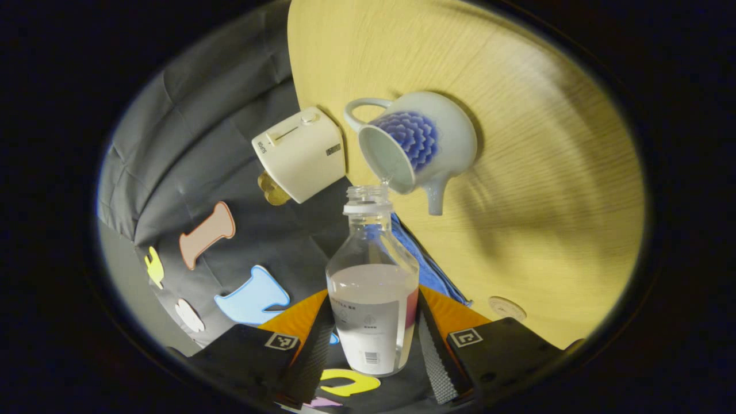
<question>Given 50 cm, is point (x=309, y=149) nearer the camera than that? Answer yes or no.</question>
<answer>yes</answer>
<question>What depth would a depth sensor at the camera report for the round coaster @ (x=507, y=307)? Round it. Tell me briefly.</question>
<answer>Depth: 20 cm.</answer>
<question>Tell me how far into the scene point (x=403, y=77) sits, measured from the camera. Round it. Tell me briefly.</question>
<answer>Approximately 12 cm.</answer>
<question>Compute the depth of point (x=459, y=188) in camera coordinates. Round it. Tell me briefly.</question>
<answer>It's 19 cm away.</answer>
<question>Would you say point (x=302, y=120) or point (x=240, y=151) is farther from the camera? Tell me briefly.</question>
<answer>Farther: point (x=240, y=151)</answer>
<question>Kindly provide the distance between point (x=302, y=120) and the round coaster @ (x=507, y=307). Round it. Tell me briefly.</question>
<answer>About 54 cm.</answer>
<question>Depth to point (x=292, y=214), please. Round it. Tell me briefly.</question>
<answer>It's about 52 cm away.</answer>
